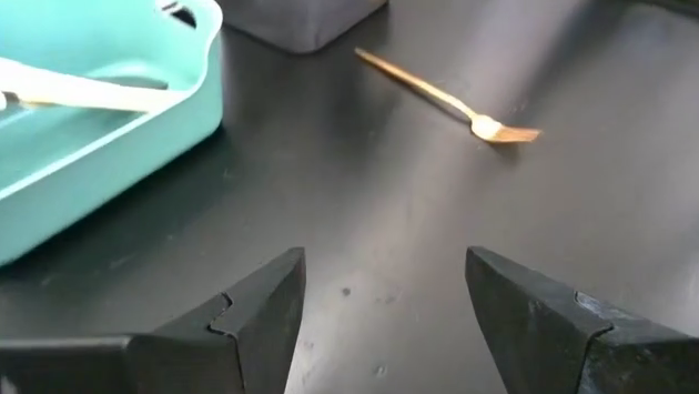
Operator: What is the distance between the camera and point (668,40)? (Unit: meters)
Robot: The depth is 0.416 m.
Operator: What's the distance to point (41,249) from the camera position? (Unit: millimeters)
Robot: Roughly 206 mm.
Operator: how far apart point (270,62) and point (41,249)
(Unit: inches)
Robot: Roughly 8.8 in in a straight line.
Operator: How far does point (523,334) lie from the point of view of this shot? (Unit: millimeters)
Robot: I'd estimate 76 mm.
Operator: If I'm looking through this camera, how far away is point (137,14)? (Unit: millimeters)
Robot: Around 268 mm.
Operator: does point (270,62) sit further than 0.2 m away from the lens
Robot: yes
